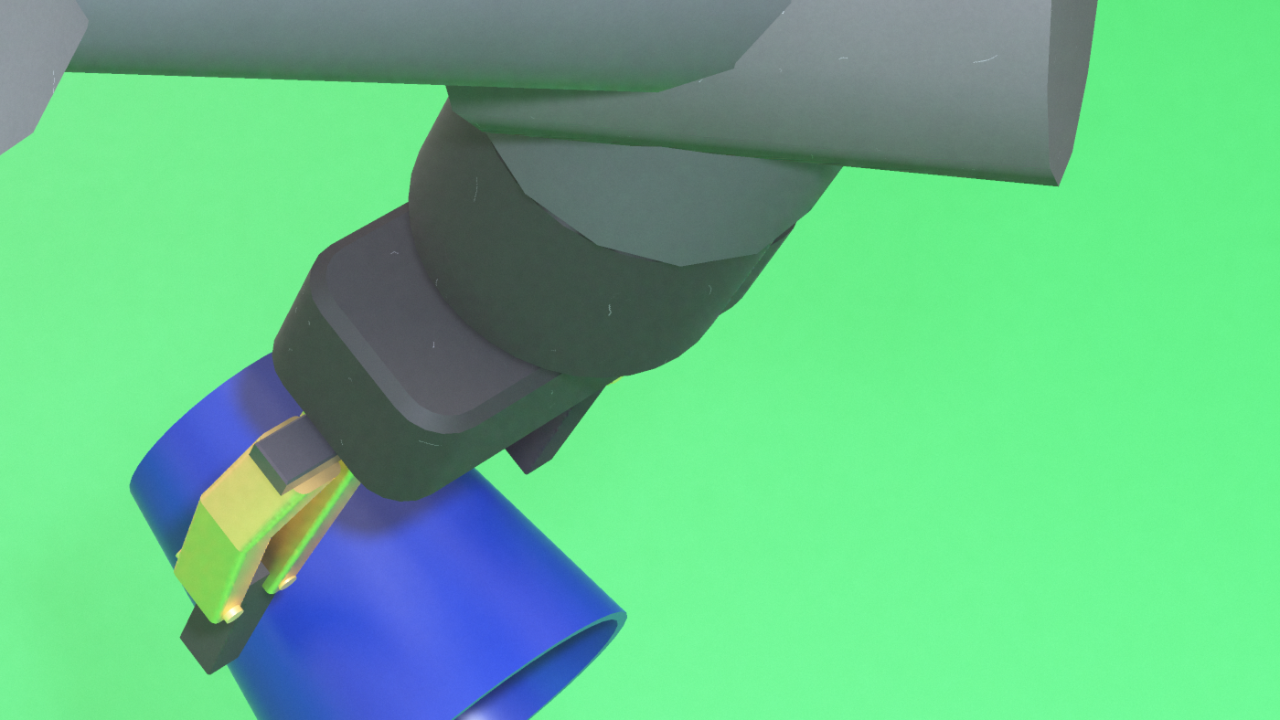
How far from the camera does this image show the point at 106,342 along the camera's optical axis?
1877 millimetres

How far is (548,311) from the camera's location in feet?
2.090

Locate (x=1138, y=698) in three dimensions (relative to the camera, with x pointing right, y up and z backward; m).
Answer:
(0.223, -0.152, -1.479)

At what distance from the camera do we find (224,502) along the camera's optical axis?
2.234 feet

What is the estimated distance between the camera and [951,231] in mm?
2118

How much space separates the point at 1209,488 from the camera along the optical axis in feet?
5.636

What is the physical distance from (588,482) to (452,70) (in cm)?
119.4

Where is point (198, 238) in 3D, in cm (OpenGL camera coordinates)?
(-27.5, 7.5, -205.9)

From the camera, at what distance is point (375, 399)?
0.649m

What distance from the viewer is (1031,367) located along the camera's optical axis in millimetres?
1883

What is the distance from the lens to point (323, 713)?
2.524 feet

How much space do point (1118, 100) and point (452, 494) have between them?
1.706 metres

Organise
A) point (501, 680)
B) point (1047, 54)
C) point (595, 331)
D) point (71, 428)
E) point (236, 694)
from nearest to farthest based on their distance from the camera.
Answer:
point (1047, 54)
point (595, 331)
point (501, 680)
point (236, 694)
point (71, 428)

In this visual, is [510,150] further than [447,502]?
No

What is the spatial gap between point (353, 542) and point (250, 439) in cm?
3.6

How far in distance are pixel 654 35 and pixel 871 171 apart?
1725mm

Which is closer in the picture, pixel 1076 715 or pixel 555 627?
pixel 555 627

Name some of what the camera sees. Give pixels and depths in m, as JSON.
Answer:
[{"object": "cup", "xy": [389, 587], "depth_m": 0.768}]
